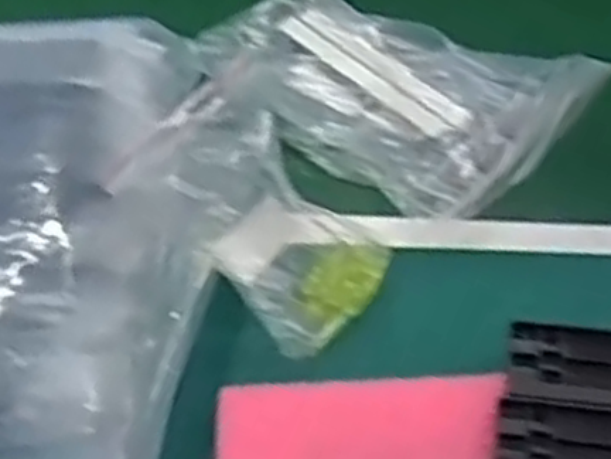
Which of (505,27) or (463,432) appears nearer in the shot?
(463,432)

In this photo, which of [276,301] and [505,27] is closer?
[276,301]

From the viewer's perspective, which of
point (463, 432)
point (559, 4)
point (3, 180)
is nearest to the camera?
point (463, 432)

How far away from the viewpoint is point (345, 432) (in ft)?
1.49

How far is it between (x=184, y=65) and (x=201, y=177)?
150 mm

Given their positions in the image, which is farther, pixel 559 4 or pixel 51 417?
pixel 559 4

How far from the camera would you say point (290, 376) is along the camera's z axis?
50.0 centimetres

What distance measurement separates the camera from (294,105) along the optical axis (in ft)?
2.06

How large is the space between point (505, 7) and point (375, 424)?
51.9 centimetres

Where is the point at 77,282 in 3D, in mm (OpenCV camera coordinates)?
(-110, 26, 503)

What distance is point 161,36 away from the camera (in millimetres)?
596

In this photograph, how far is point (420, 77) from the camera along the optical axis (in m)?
0.62

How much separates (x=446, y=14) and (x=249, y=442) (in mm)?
551

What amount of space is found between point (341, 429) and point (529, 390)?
0.278ft

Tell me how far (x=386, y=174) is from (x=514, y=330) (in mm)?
144

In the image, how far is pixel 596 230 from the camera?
0.55m

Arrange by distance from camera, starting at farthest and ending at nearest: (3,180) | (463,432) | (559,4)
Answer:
(559,4)
(3,180)
(463,432)

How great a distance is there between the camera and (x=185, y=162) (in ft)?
1.55

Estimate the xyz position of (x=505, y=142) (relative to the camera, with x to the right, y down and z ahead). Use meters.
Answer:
(0.114, -0.050, 0.586)

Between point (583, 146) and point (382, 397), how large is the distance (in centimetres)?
24.9

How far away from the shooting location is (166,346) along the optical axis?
0.48 metres

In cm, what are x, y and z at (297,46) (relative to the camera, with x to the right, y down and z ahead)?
(-0.5, -12.0, 67.1)

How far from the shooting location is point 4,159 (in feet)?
1.63
